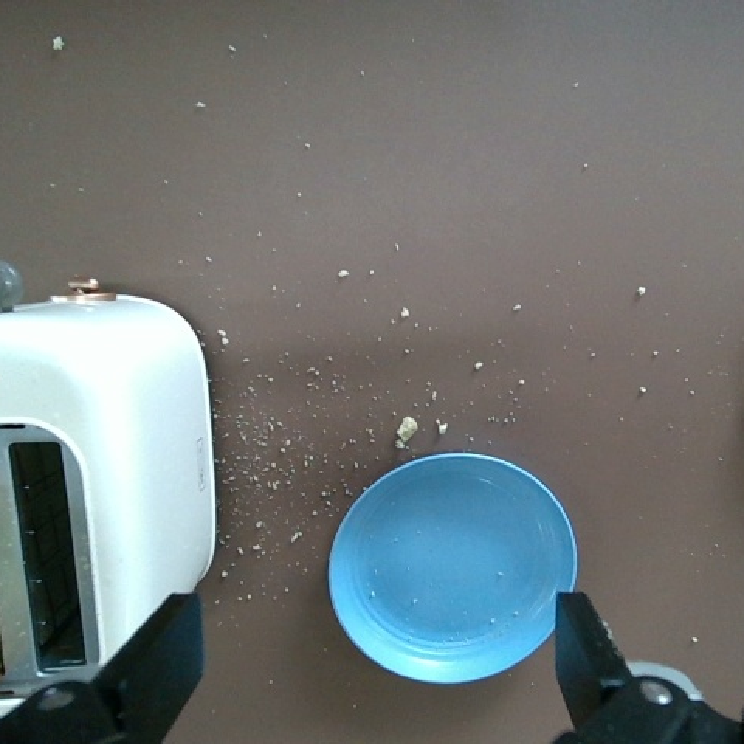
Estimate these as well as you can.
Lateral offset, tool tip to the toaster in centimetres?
16 to the left
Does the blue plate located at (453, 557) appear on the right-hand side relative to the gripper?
yes
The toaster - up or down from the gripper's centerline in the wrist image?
up
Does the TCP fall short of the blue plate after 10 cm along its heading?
yes
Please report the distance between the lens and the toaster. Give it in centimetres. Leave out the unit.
29
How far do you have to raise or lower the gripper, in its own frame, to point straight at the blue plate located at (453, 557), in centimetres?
11 down
